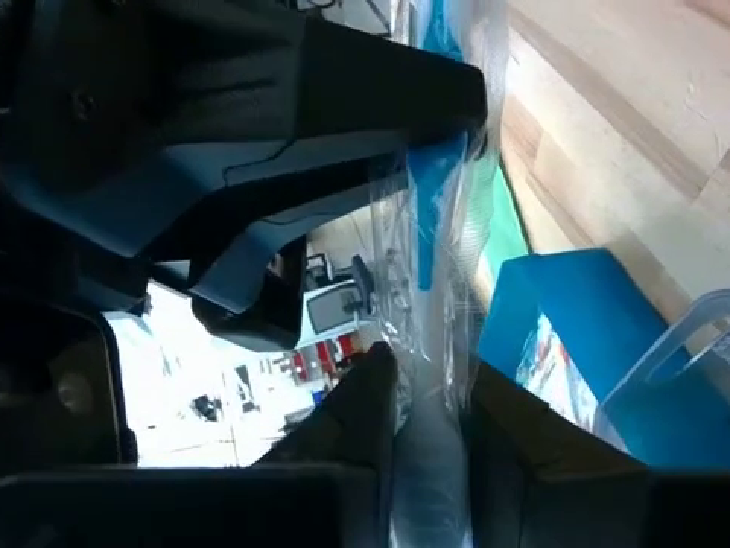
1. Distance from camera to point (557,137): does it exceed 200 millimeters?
yep
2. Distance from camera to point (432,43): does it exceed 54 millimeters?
yep
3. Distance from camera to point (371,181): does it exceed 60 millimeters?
yep
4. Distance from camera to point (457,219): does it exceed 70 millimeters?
yep
